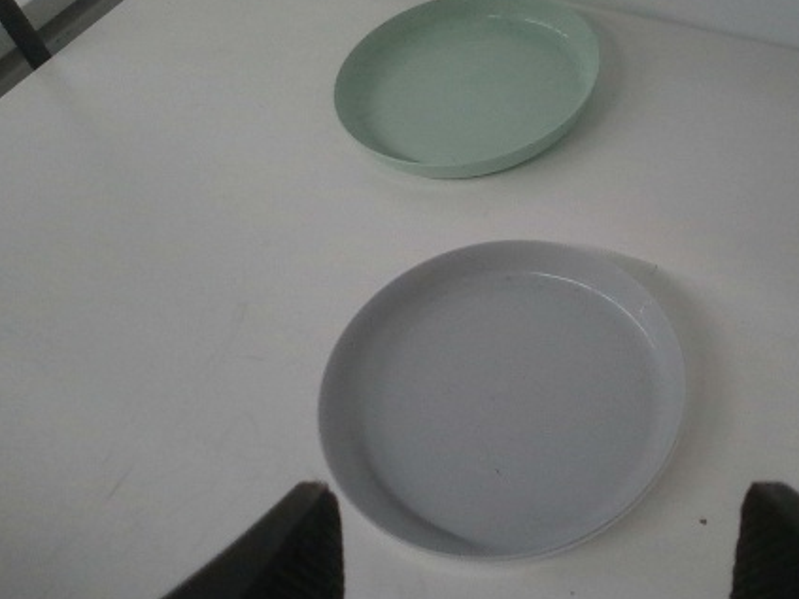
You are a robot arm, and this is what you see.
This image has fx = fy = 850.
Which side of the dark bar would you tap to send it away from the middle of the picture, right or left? right
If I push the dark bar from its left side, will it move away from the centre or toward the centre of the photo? toward the centre
